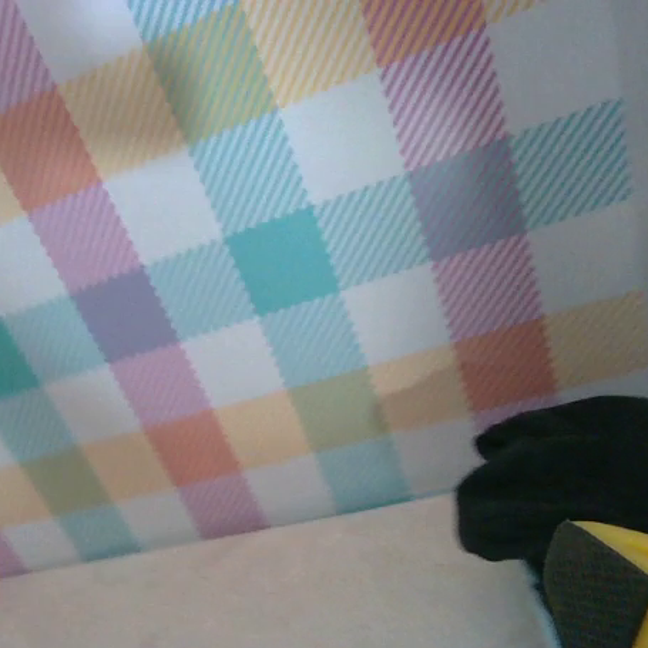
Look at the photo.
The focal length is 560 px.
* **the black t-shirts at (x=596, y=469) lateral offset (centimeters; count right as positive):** 26.6
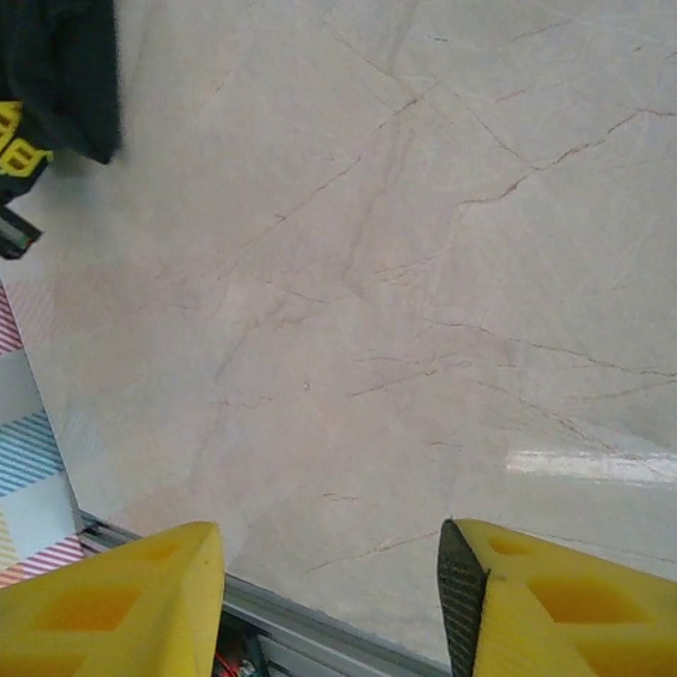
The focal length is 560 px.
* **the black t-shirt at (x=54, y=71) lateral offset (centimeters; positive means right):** -17.6
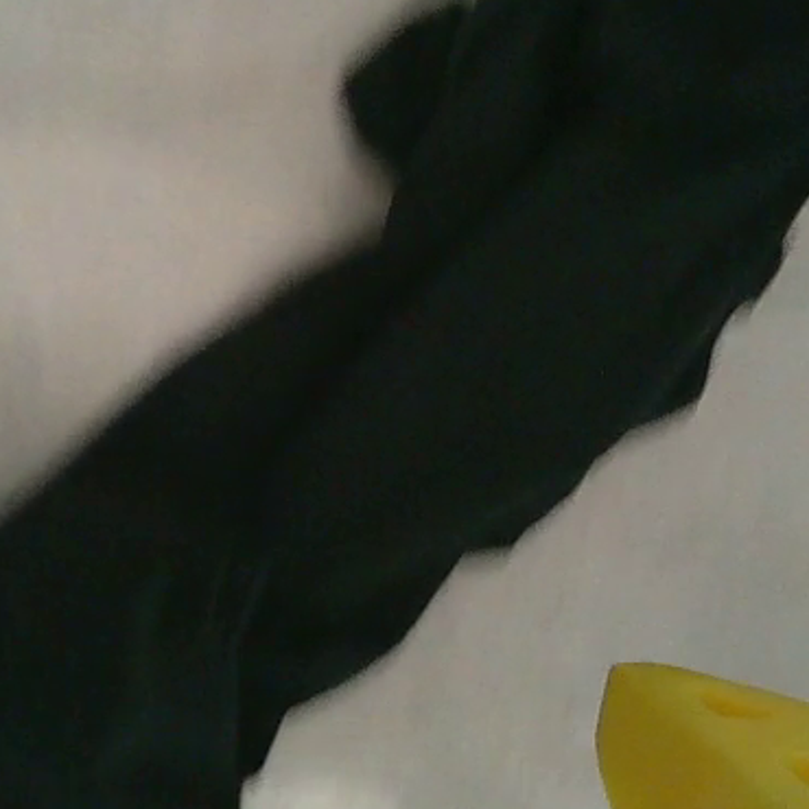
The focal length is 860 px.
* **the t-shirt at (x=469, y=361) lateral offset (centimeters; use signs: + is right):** 6.3
